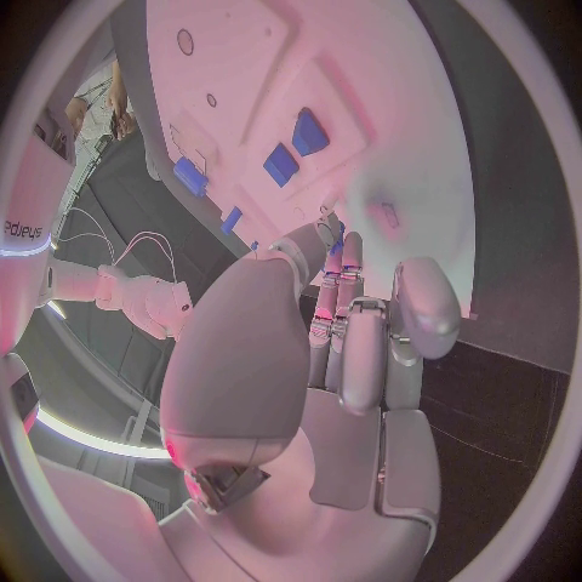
From the camera's viewpoint, is the point at (258, 144) closer in than the point at (421, 238)? Return a boolean.
False
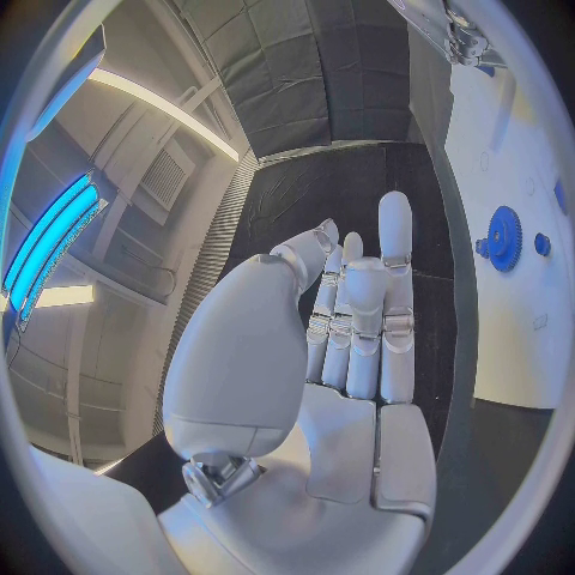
From the camera's viewpoint, is the point at (152, 291) closer in than the point at (278, 117)? Return a boolean.
False
